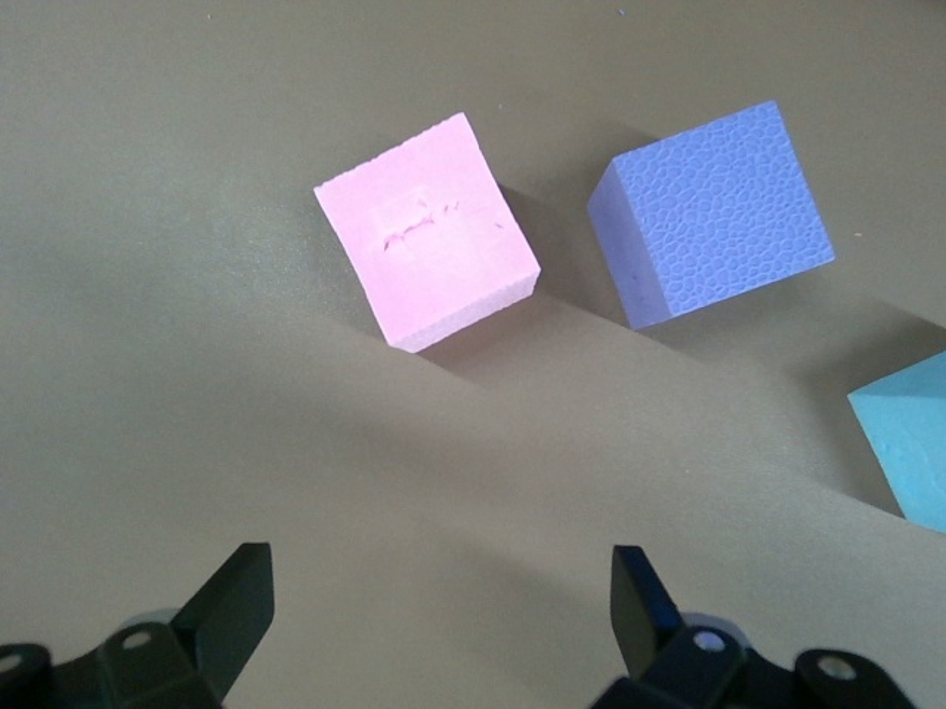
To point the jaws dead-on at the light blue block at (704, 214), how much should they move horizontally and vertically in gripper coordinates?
Right 0.088 meters, then up 0.109 meters

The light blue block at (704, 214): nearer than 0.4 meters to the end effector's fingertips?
Yes

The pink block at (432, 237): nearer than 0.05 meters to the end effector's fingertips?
No

